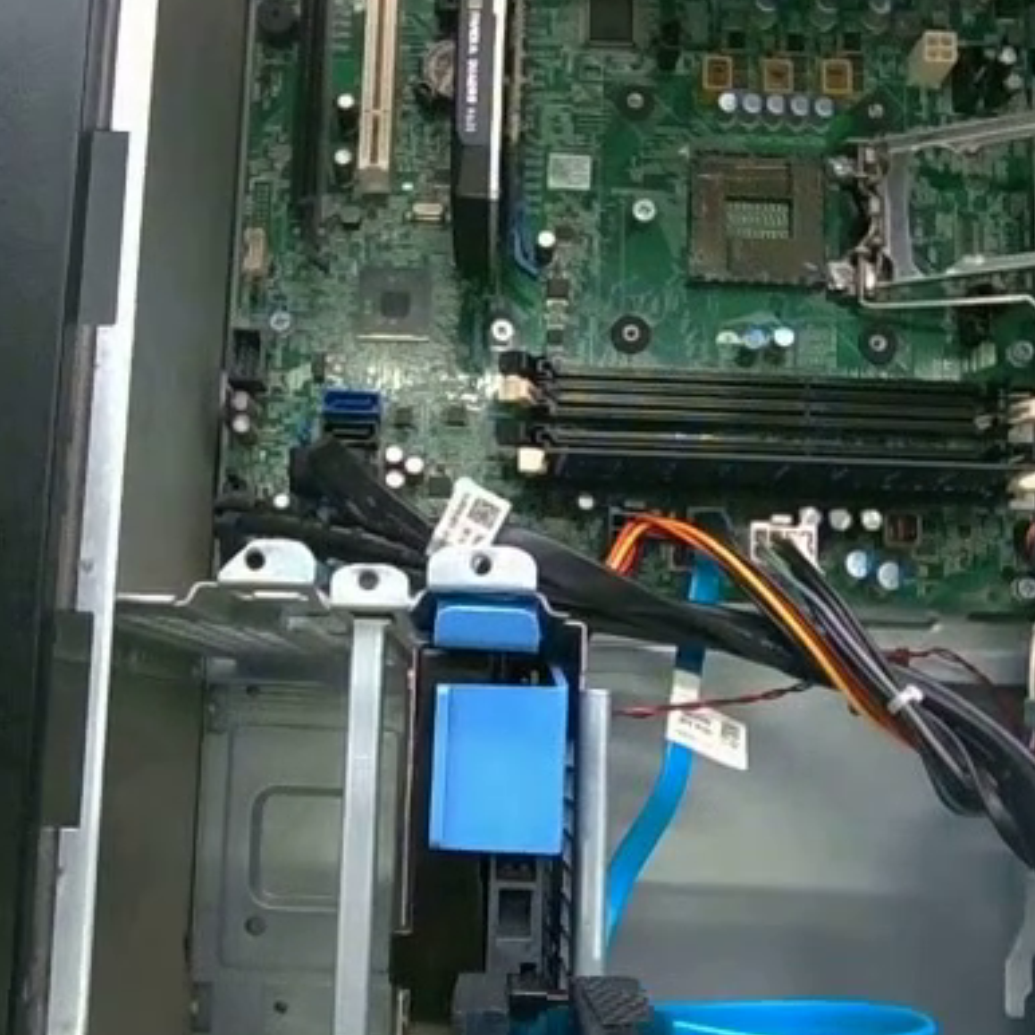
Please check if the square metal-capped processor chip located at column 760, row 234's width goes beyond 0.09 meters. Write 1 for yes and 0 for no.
0
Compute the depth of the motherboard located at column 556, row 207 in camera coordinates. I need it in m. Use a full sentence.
Measured from the camera, the motherboard located at column 556, row 207 is 0.330 meters away.
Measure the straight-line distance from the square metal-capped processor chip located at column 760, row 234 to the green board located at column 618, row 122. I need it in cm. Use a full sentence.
The estimated distance from the green board located at column 618, row 122 to the square metal-capped processor chip located at column 760, row 234 is 5.8 centimeters.
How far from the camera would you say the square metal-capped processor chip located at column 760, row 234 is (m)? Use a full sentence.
Measured from the camera, the square metal-capped processor chip located at column 760, row 234 is 0.327 meters away.
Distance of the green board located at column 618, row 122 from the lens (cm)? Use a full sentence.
The distance from the camera to the green board located at column 618, row 122 is 33.3 centimeters.
